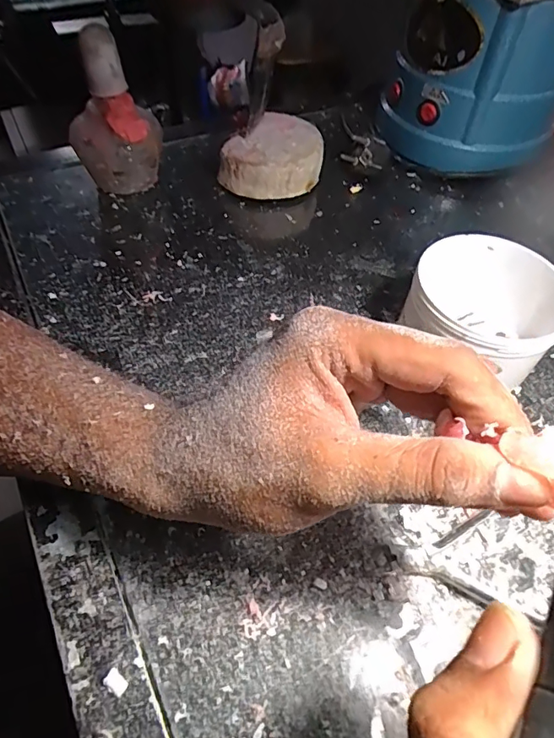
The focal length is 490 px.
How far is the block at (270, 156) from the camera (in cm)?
43.8
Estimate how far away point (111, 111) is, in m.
0.36
